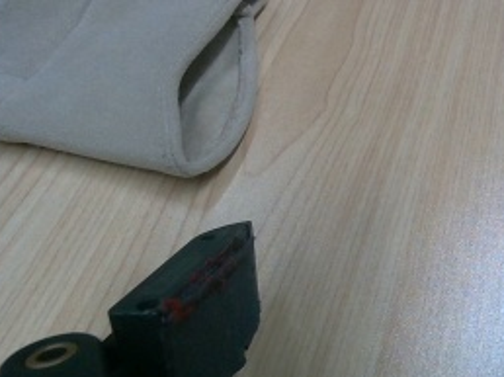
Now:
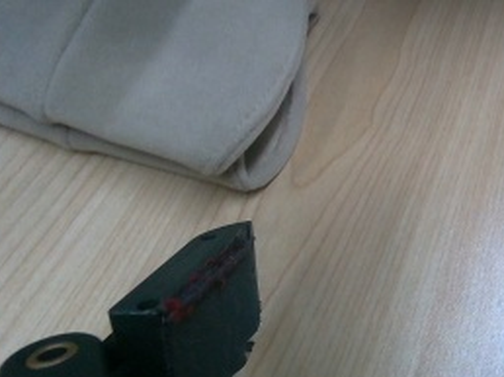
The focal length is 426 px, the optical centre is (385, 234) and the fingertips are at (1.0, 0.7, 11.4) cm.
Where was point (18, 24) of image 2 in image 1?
out of view
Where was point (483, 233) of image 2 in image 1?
[443, 213]
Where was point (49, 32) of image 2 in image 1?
out of view
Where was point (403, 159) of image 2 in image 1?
[359, 142]
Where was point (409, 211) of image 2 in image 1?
[367, 195]
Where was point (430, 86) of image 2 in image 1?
[386, 67]
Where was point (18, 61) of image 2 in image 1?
out of view
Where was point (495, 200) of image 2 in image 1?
[455, 180]
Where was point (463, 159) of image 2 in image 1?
[422, 139]
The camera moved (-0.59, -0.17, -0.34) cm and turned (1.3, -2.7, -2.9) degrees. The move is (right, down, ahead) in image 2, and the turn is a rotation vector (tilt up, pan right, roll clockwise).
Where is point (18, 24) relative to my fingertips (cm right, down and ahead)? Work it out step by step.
In image 1: out of view, so can't triangulate
Depth: about 12.1 cm
Right of the camera = (x - centre x) * depth / focal length = (18 - 385) * 12.1 / 426 = -10.4 cm
Down from the camera = (y - centre y) * depth / focal length = (24 - 234) * 12.1 / 426 = -6.0 cm
Offset = (right, down, depth) - fingertips = (-10.4, -6.0, 12.1) - (1.0, 0.7, 11.4) = (-11.4, -6.7, 0.7) cm
If I closed now, would that point be between the fingertips? no
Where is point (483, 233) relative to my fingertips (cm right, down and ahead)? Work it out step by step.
In image 1: (443, 213)
Lens distortion: small
With the camera's turn undone = (443, 213) rotated by (-1.3, 2.7, 2.9) degrees = (464, 226)
Disparity in x = 464 - 483 = -19 px
Pixels from centre = 464 - 385 = 79 px
Depth = (focal length * move right - pixels from centre * move ahead) / disparity = (426 * (-0.59) - 79 * (-0.34)) / (-19) = (-251.34 - (-26.86)) / (-19) = -224.48 / (-19) = 11.8 cm
Right of the camera = (x - centre x) * depth / focal length = (483 - 385) * 11.8 / 426 = 2.7 cm
Down from the camera = (y - centre y) * depth / focal length = (233 - 234) * 11.8 / 426 = 0.0 cm
Offset = (right, down, depth) - fingertips = (2.7, 0.0, 11.8) - (1.0, 0.7, 11.4) = (1.7, -0.7, 0.4) cm
If I closed now, would that point be between the fingertips? maybe
